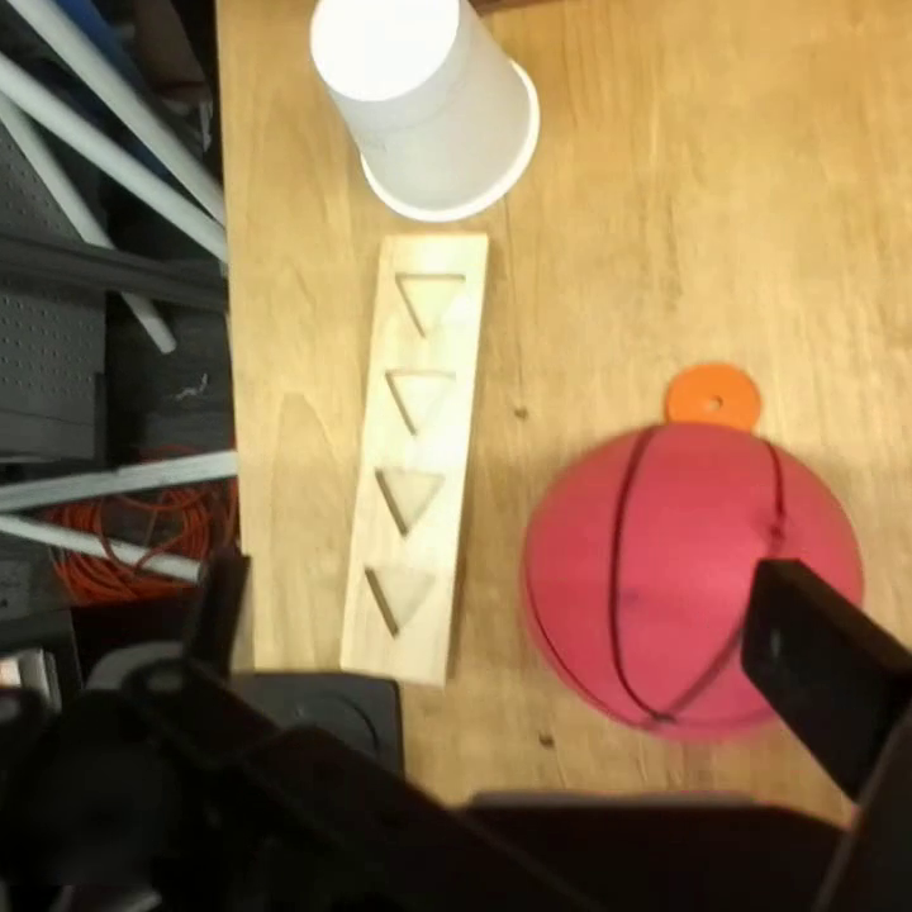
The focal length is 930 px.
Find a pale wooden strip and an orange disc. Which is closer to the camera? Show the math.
Pale wooden strip: at (421, 449), depth ~ 43.9 cm
Orange disc: at (715, 393), depth ~ 39.7 cm
Depths: 39.7 < 43.9
Closer: orange disc
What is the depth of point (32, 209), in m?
1.227
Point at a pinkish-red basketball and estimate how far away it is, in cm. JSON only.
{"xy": [692, 556], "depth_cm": 36.5}
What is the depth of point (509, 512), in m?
0.434
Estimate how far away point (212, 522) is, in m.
1.393
